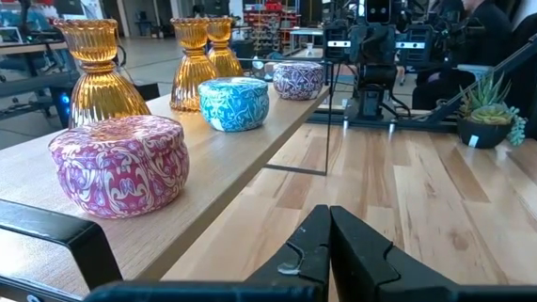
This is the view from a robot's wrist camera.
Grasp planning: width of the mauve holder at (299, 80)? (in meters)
The mauve holder at (299, 80): about 0.044 meters.

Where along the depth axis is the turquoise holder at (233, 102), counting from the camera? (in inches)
Roughly 10.3 inches.

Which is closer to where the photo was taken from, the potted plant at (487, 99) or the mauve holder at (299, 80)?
The mauve holder is closest.

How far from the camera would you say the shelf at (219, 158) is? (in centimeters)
Somewhere near 23.0 centimeters.

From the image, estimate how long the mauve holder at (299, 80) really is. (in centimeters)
About 6.2 centimeters, I think.

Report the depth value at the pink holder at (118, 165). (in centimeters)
Depth: 14.0 centimeters.

